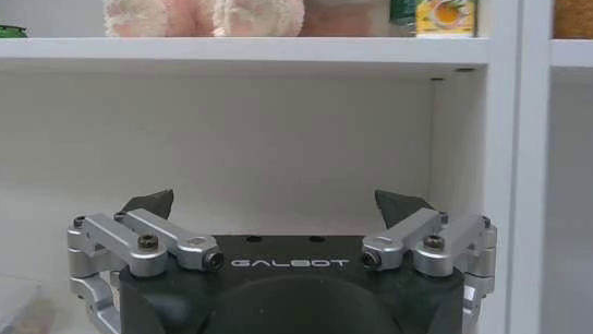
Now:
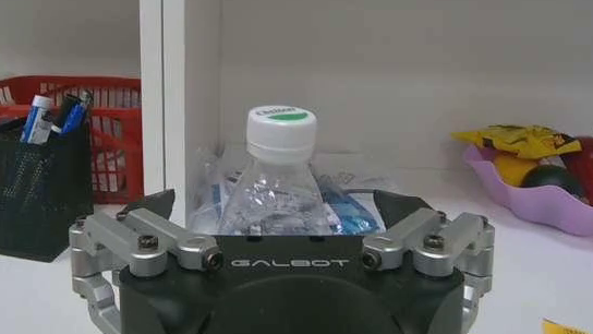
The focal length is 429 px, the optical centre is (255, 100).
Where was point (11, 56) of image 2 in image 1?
[222, 210]
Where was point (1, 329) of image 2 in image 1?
out of view
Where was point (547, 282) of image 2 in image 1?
out of view
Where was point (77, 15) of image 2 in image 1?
[297, 172]
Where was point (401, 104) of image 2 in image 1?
out of view
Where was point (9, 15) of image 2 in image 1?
[225, 169]
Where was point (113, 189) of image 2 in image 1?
out of view
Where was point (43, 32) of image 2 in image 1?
[258, 187]
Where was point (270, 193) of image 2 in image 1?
out of view
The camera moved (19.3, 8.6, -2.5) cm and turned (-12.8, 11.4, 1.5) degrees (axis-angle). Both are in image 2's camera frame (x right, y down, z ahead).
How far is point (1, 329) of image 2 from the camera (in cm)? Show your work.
Same point in image 1: out of view, so can't triangulate
Depth ≈ 29.6 cm
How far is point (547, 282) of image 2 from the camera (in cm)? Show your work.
Same point in image 1: out of view, so can't triangulate
Depth ≈ 37.3 cm
